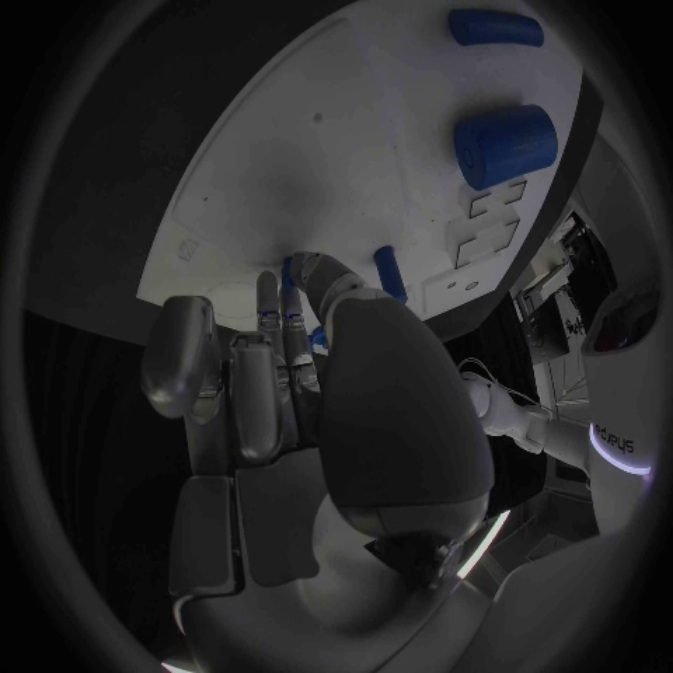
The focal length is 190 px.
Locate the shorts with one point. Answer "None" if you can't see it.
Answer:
None
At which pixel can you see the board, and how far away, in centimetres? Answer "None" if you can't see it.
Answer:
column 309, row 142, 6.5 centimeters
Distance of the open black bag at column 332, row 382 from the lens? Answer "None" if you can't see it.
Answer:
None
